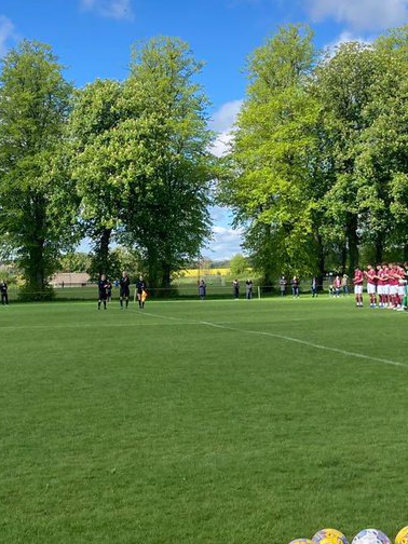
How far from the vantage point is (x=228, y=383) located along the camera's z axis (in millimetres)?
12760

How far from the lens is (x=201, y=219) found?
5563cm

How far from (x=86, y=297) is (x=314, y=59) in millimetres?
24132

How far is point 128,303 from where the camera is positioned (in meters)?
47.2

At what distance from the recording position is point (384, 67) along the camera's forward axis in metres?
56.1

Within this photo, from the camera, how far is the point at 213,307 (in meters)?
41.0

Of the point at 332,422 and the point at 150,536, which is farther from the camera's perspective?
the point at 332,422

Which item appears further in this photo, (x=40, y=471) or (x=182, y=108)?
(x=182, y=108)

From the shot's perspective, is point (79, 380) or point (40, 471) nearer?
point (40, 471)

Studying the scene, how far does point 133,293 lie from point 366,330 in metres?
35.4

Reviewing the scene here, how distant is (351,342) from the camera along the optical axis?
1925 cm

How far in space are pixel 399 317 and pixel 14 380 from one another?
17.6 meters

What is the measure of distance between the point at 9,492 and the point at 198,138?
5147 centimetres

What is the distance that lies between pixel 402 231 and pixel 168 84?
1926cm

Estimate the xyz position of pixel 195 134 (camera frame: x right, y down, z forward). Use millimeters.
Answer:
(-583, -9697, 56807)

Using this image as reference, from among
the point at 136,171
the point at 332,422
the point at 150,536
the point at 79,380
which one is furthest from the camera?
the point at 136,171

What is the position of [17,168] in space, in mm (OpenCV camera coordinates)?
(-12749, -7070, 54998)

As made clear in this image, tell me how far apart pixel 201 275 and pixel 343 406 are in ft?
161

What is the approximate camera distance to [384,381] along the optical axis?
41.4ft

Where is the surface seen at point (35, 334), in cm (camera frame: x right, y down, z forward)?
(-504, 184, 2408)

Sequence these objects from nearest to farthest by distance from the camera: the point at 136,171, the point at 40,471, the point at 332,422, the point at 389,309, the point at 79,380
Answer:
the point at 40,471, the point at 332,422, the point at 79,380, the point at 389,309, the point at 136,171

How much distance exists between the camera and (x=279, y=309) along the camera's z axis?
1432 inches

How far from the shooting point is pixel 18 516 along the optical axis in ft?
19.8
